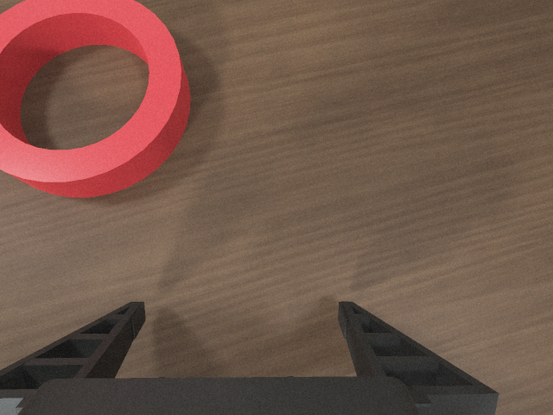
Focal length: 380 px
<question>Which of the two, the spot at pixel (212, 37) or the spot at pixel (147, 99), is further from the camera?</question>
<answer>the spot at pixel (212, 37)</answer>
<question>depth of the spot at pixel (512, 318)
(in inches)</question>
<answer>7.2 inches</answer>
<question>Compute the norm of the vector from the spot at pixel (212, 37) to the spot at pixel (487, 199). (in inches)</question>
<answer>7.0 inches</answer>
<question>Depth reading at the spot at pixel (337, 263) in inches?</question>
<answer>7.4 inches</answer>
